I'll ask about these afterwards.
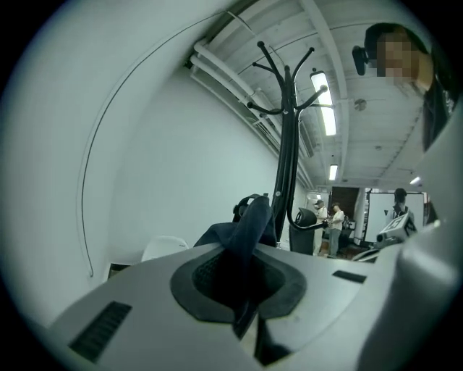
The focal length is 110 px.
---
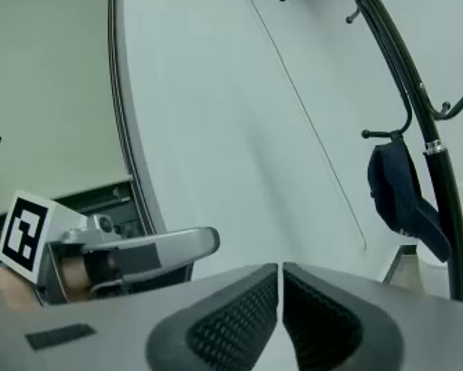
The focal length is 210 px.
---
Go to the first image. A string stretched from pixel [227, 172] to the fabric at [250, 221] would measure 1.55 m.
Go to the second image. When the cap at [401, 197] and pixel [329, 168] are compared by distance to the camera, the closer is the cap at [401, 197].
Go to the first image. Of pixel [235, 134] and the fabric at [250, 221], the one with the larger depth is pixel [235, 134].
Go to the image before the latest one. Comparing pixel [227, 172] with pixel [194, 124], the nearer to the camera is pixel [194, 124].
